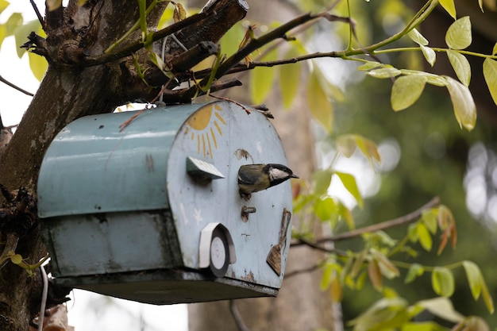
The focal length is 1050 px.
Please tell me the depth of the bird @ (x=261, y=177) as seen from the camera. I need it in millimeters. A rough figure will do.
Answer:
1077 millimetres
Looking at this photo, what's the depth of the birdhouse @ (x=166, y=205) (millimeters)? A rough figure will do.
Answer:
958 millimetres
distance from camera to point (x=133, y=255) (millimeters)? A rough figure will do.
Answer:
976 millimetres
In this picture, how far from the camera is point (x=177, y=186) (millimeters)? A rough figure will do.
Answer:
975 millimetres
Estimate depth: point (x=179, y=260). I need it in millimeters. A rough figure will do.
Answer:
963 millimetres
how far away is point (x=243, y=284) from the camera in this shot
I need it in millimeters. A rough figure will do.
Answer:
1076 millimetres
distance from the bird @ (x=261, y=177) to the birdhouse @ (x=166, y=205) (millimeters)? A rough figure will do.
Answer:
151 millimetres
